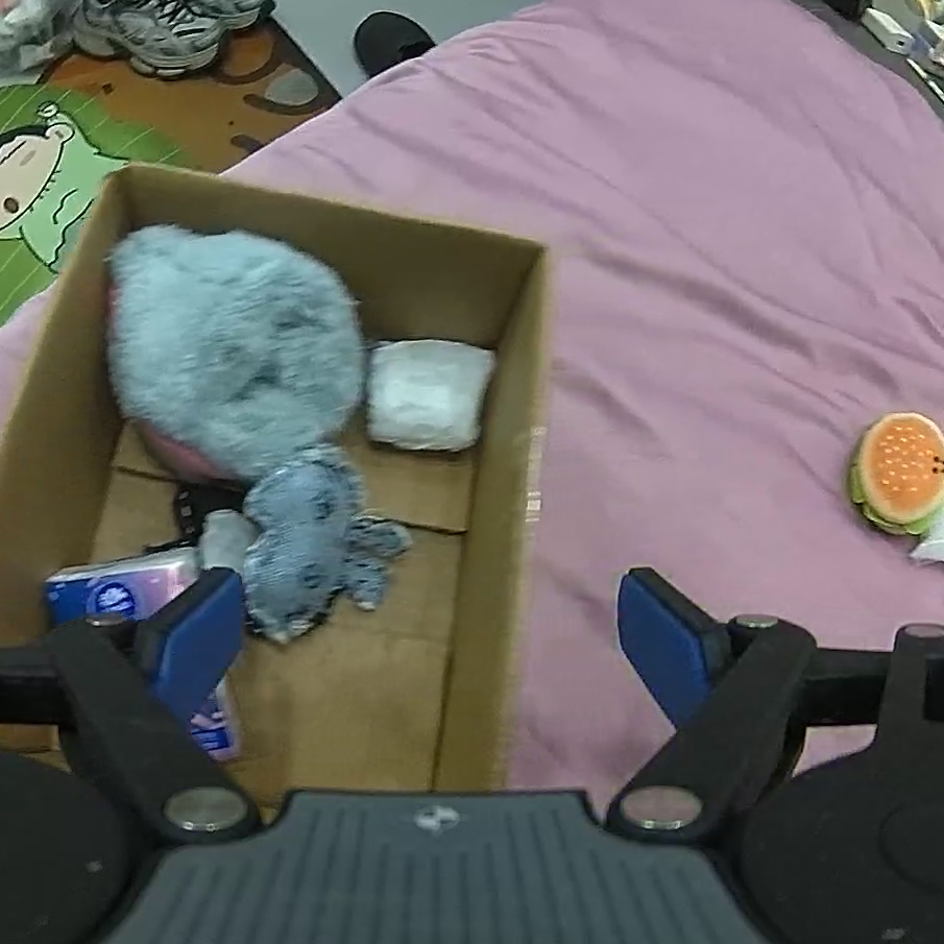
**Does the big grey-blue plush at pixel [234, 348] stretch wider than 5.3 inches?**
no

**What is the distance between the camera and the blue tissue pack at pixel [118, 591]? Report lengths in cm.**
22.0 centimetres

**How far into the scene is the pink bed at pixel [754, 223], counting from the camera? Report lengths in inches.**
15.1 inches

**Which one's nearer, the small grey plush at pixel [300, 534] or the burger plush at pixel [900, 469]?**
the small grey plush

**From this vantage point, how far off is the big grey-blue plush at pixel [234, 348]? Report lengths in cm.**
22.8 centimetres

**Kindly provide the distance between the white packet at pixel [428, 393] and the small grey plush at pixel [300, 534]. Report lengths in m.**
0.070 metres

